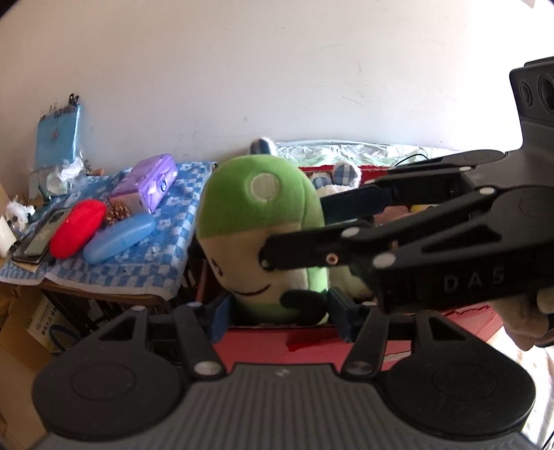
the point at [151, 257] depth ... 38.0 centimetres
the point at [306, 334] depth estimate ... 13.8 centimetres
the point at [105, 384] range from camera ... 4.4 centimetres
depth at the point at [125, 255] ... 38.2 centimetres
